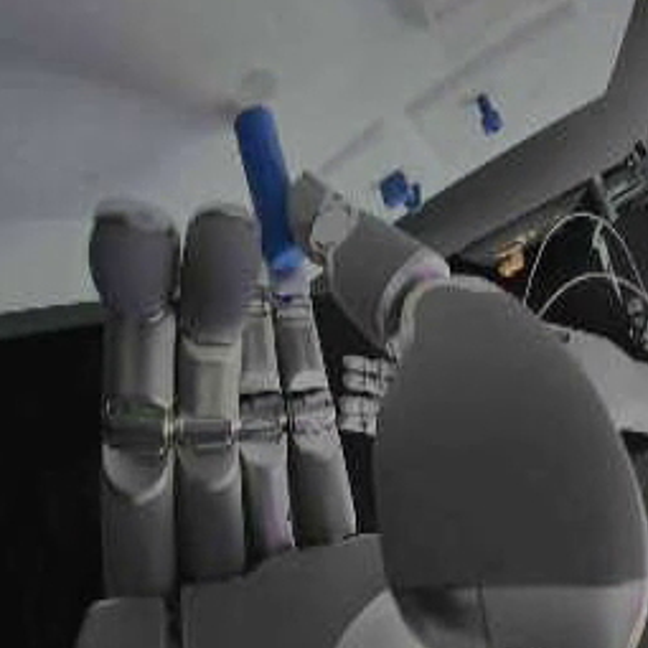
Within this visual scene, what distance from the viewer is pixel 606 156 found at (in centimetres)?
43.8

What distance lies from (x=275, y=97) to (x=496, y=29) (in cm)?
11.6

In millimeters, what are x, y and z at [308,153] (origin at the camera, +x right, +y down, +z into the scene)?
(-10, -81, 195)

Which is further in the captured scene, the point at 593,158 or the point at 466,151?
the point at 593,158

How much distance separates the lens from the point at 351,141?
0.20m

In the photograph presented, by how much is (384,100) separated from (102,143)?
140mm

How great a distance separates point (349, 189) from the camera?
0.25m

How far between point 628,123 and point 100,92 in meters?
0.56

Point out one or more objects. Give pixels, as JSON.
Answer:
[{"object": "small blue peg", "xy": [265, 179]}]

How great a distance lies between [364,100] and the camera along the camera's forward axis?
0.17 metres

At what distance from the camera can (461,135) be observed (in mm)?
233

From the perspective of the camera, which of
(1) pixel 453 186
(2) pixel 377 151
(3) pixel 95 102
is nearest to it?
(3) pixel 95 102

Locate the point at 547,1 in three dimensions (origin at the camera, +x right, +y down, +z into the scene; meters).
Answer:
(0.111, -0.136, 0.123)

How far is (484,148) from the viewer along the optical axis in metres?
0.27

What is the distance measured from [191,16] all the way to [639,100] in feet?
1.53

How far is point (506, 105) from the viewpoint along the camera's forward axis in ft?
0.68

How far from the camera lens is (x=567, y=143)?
33.5 centimetres

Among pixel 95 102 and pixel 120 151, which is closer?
pixel 95 102
